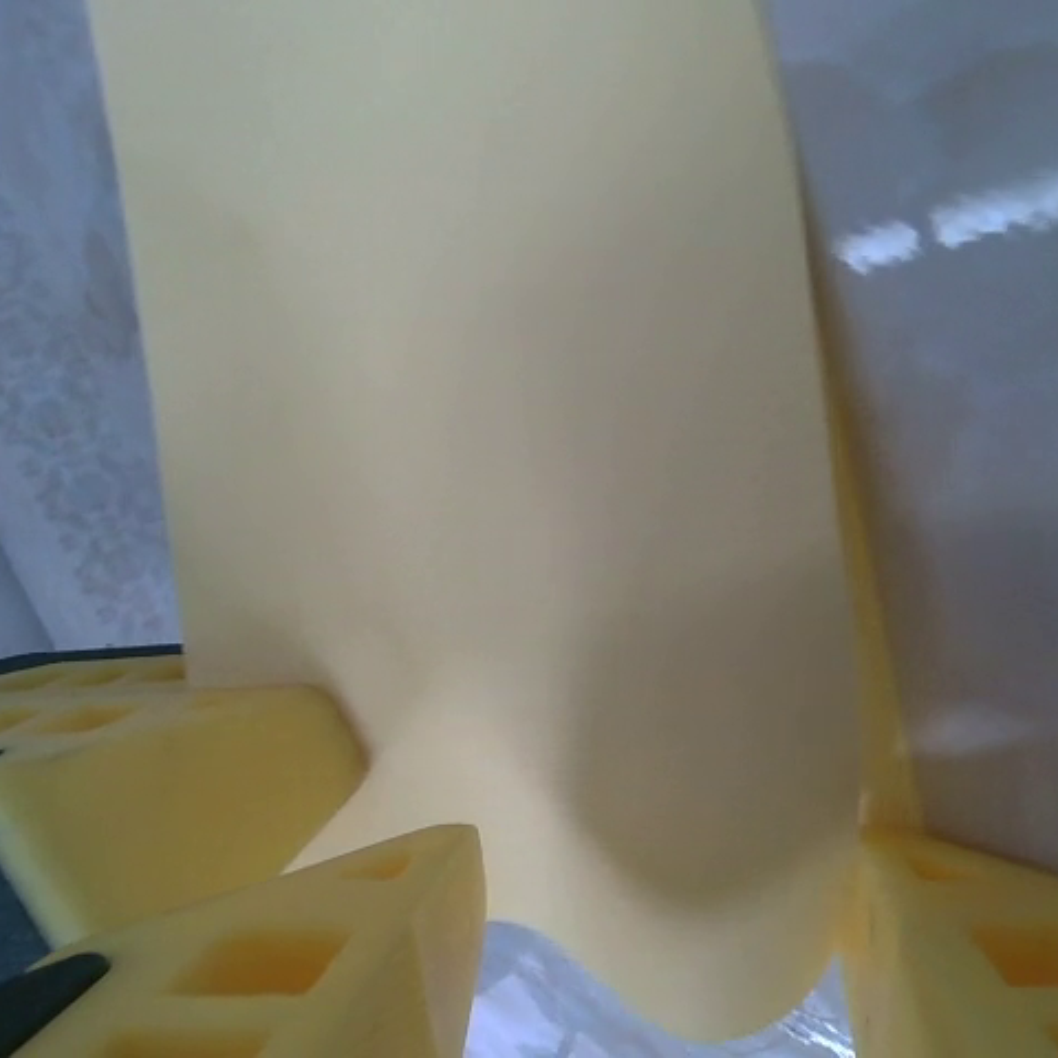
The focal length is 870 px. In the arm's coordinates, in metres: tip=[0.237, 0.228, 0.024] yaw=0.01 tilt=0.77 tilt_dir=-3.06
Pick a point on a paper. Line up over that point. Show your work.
Paper: pixel (470, 270)
Spot straight below the gripper: (717, 818)
Offset right in the image ~ -0.037 m
Offset up in the image ~ 0.056 m
Image right, in the arm's axes = (cos(yaw), sin(yaw)) = (cos(0.01), sin(0.01)) = (1.000, 0.010)
Image up, in the arm's axes = (-sin(yaw), cos(yaw)) = (-0.010, 1.000)
Move = offset right * image right + offset up * image up = -0.037 * (1.000, 0.010) + 0.056 * (-0.010, 1.000) = (-0.038, 0.056) m
New position = tip + move = (0.237, 0.228) + (-0.038, 0.056) = (0.199, 0.284) m
Length of the move = sqrt((-0.038)**2 + 0.056**2) = 0.068 m
Lined up before the move (within 0.02 m)? 0.068 >= 0.02, so no
